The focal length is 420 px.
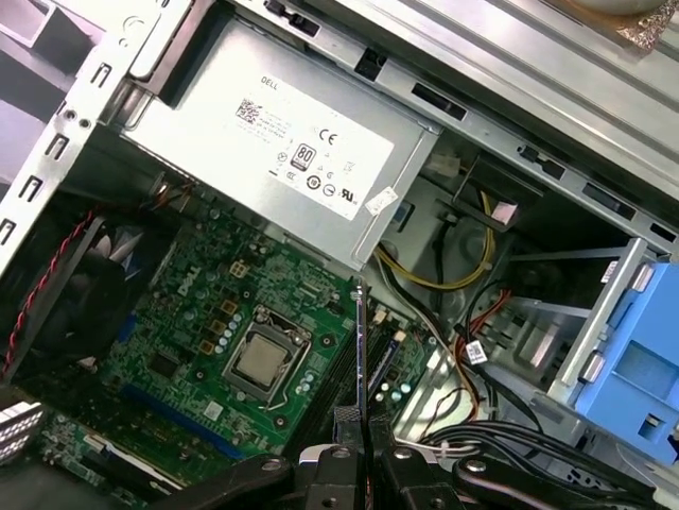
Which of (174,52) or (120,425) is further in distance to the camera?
(120,425)

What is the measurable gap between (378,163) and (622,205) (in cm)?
11.5

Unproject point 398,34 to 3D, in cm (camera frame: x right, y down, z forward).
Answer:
(2.7, -9.9, 18.4)

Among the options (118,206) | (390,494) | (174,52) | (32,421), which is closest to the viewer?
(390,494)

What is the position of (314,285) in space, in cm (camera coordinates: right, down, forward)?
(-1.8, 2.1, 34.2)

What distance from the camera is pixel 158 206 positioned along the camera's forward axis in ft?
0.95

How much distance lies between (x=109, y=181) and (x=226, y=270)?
12.6cm

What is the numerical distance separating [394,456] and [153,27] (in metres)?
0.20

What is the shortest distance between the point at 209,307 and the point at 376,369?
14.1cm

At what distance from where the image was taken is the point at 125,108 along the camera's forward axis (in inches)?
7.87

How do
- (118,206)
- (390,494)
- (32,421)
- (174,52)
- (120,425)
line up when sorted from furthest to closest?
1. (32,421)
2. (120,425)
3. (118,206)
4. (174,52)
5. (390,494)

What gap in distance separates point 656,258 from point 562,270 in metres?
0.07

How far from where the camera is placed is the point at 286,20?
0.635 feet

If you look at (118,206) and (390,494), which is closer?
(390,494)

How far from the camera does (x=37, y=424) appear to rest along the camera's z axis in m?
0.33

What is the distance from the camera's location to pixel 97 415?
0.28 meters

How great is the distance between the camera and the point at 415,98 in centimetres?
19.3

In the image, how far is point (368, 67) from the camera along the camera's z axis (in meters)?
0.19

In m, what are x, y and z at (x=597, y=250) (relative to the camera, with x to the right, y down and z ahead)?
(0.143, -0.005, 0.230)

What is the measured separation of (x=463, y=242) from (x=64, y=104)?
0.29 m

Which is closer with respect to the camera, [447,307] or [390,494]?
[390,494]

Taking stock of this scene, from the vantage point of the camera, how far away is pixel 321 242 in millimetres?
201

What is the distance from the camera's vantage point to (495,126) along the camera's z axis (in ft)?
0.63
